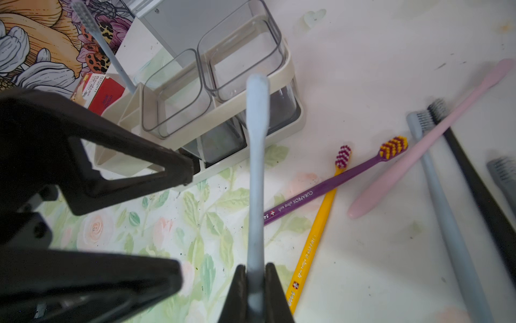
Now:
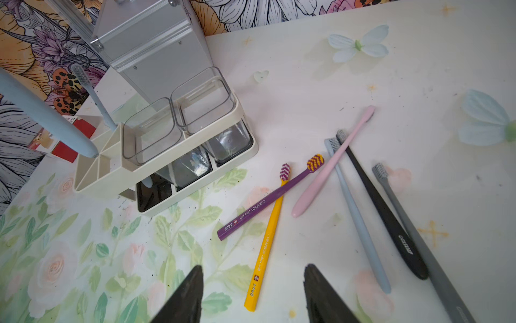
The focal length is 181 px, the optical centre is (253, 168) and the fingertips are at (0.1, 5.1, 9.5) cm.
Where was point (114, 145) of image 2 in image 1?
[134, 112]
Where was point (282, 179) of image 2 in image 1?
[338, 166]
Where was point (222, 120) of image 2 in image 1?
[266, 82]
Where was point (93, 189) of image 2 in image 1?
[114, 164]
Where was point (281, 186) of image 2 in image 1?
[336, 176]
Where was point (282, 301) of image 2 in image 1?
[327, 318]
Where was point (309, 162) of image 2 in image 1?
[384, 147]
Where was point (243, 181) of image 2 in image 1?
[283, 162]
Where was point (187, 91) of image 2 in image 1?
[219, 39]
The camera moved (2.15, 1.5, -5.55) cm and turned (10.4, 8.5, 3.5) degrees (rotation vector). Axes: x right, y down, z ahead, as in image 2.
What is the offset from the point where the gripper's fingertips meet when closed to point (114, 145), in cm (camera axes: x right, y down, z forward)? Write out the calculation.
Same point in image 1: (134, 112)
Lens distortion: small
With the camera's turn undone = (134, 112) rotated by (-10.4, -8.5, -3.5) degrees = (94, 151)
Shift in x = 94 − 114 = -20 px
Pixels from centre = 94 − 253 = -159 px
Depth = (focal length × move right − pixels from centre × move ahead) ÷ shift = (181 × 2.15 − (-159) × (-5.55)) ÷ (-20) = (389.15 − 882.45) ÷ (-20) = -493.3 ÷ (-20) = 24.7 cm
Right of the camera ≈ -19.0 cm
Down from the camera ≈ -2.9 cm
Offset = (right, down, depth) − fingertips = (-19.0, -2.9, 24.7) − (0.1, 5.1, 9.5) = (-19.1, -8.0, 15.2) cm
Would the fingertips close on that exact spot? no
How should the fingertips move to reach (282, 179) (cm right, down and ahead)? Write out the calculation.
Same point in image 1: (338, 166)
Lens distortion: small
With the camera's turn undone = (338, 166) rotated by (-10.4, -8.5, -3.5) degrees = (309, 194)
Shift in x = 309 − 282 = 27 px
Pixels from centre = 309 − 253 = 56 px
Depth = (focal length × move right − pixels from centre × move ahead) ÷ shift = (181 × 2.15 − 56 × (-5.55)) ÷ 27 = (389.15 − (-310.8)) ÷ 27 = 699.95 ÷ 27 = 25.9 cm
Right of the camera ≈ 4.2 cm
Down from the camera ≈ 1.4 cm
Offset = (right, down, depth) − fingertips = (4.2, 1.4, 25.9) − (0.1, 5.1, 9.5) = (4.1, -3.7, 16.4) cm
Would the fingertips close on that exact spot? no
